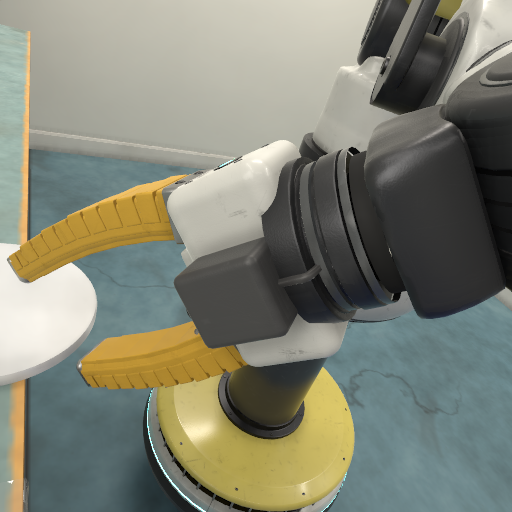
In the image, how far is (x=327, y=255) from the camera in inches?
5.56

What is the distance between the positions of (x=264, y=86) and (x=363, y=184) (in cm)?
243.9

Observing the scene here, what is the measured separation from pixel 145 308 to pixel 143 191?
4.213 feet

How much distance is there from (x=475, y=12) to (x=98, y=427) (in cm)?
110.3

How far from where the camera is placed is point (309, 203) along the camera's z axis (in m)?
0.143

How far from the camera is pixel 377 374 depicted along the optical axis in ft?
4.859

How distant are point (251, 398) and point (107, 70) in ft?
6.061

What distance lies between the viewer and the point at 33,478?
0.883m

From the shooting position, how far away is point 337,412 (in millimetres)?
930

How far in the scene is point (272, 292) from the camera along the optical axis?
0.138m

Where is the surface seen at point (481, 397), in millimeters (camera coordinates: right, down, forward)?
(852, 535, 1550)

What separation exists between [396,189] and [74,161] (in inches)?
89.26

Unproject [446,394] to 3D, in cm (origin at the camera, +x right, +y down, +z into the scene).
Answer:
(69.9, 50.8, 150.5)

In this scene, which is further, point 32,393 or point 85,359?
point 32,393

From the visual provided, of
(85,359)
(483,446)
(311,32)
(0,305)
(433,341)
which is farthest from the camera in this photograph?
(311,32)

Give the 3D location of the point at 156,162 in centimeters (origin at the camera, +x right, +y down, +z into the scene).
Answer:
(-58.0, -54.5, 238.9)

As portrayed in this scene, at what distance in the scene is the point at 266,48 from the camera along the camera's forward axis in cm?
225.2

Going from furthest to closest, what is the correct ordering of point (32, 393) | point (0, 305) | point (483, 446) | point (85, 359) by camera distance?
point (483, 446)
point (32, 393)
point (0, 305)
point (85, 359)

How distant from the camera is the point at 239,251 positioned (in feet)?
0.472

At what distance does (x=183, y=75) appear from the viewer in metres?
2.169

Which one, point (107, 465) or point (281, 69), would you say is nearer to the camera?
point (107, 465)

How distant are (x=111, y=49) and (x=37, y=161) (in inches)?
25.52

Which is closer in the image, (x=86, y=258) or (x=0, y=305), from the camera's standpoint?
(x=0, y=305)
